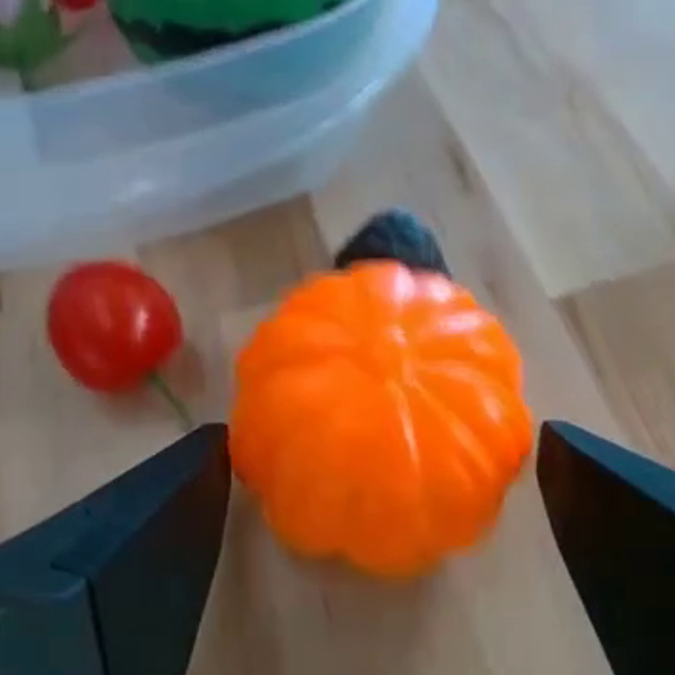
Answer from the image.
Q: Work out how much the end effector should move sideways and vertically to point at the small red tomato located at (116, 323). (in inches) Tell me briefly.
A: 2.1 in left and 0.7 in up, then it's aligned.
Q: Work out how much the end effector should move sideways and vertically to point at the orange pumpkin located at (380, 418). (in inches) Tell me briefly.
A: 0.1 in left and 0.5 in up, then it's aligned.
Q: Along the gripper's forward direction, how far do the fingertips have left to the small red tomato located at (116, 323) in inches? Tell me briefly.
A: Around 0.6 in forward.
